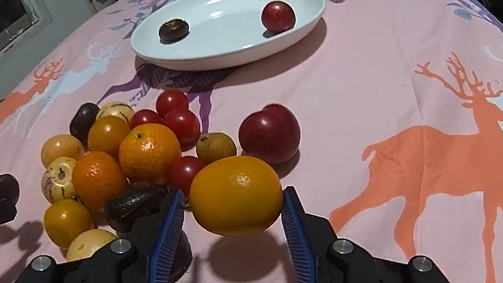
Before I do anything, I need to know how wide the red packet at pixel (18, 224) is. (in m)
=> The camera can't see the red packet from here.
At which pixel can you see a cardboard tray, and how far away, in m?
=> I'd need a view that shows the cardboard tray, and this one doesn't.
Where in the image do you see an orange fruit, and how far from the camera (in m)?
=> (236, 195), 0.105 metres
